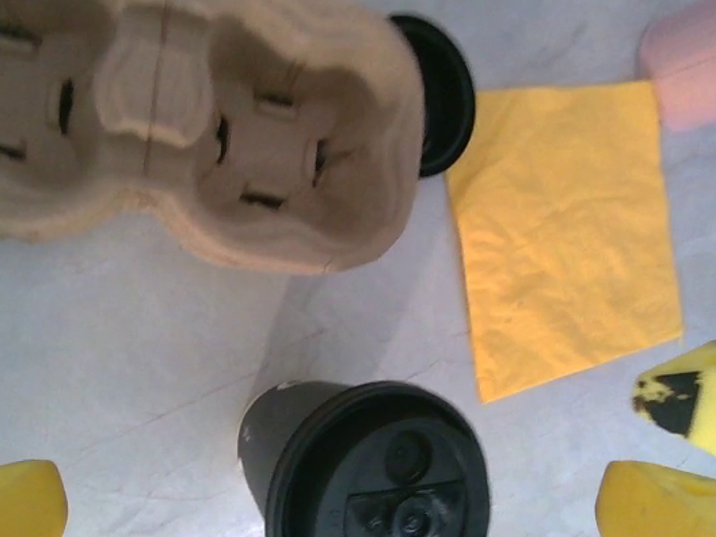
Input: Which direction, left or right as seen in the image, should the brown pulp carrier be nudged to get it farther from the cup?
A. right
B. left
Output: B.
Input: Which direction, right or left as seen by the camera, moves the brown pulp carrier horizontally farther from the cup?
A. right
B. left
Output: B.
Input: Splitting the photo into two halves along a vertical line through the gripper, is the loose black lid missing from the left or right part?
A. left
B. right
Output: A.
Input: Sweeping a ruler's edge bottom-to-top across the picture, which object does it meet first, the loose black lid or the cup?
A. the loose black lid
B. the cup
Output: B.
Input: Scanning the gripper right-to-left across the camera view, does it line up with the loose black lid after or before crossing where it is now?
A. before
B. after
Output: A.
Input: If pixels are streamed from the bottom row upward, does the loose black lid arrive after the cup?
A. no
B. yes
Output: B.
